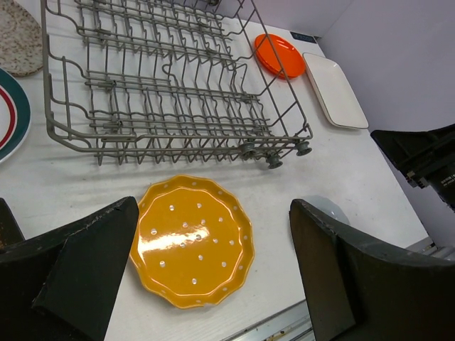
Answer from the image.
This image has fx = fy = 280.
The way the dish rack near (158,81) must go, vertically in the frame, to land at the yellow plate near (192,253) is down.
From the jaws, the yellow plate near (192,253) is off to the left as seen in the photo.
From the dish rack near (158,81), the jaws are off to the right as seen in the photo.
